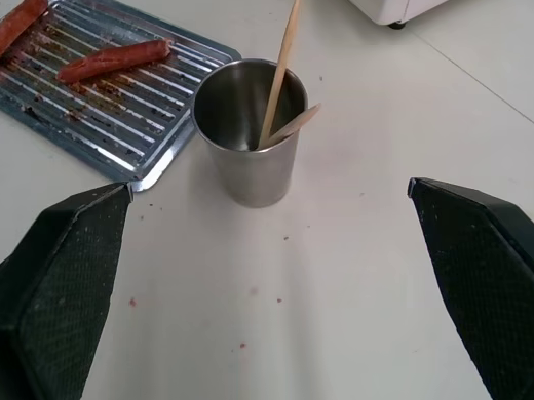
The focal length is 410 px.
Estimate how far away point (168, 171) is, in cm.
30.7
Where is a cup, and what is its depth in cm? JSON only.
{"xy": [230, 103], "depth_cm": 25.0}
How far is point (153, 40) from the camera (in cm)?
34.8
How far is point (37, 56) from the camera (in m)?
0.361
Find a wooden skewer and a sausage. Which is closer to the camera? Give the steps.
Wooden skewer: pixel (292, 27), depth: about 22.5 cm
Sausage: pixel (115, 57), depth: about 33.9 cm
Comparison: 22.5 < 33.9
Closer to the camera: wooden skewer
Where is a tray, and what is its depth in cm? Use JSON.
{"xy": [124, 123], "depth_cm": 32.3}
